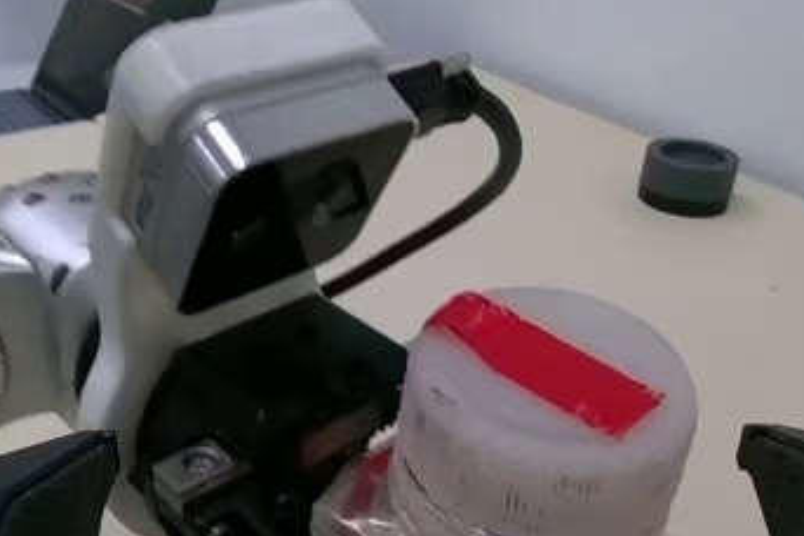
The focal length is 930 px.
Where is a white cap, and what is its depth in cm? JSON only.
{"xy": [534, 487], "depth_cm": 12.1}
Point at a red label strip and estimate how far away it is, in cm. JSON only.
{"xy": [546, 365], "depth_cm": 12.9}
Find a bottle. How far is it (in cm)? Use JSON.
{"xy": [499, 530], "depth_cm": 12.6}
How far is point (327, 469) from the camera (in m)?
0.180
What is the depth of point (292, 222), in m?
0.169
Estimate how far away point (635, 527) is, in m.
0.126
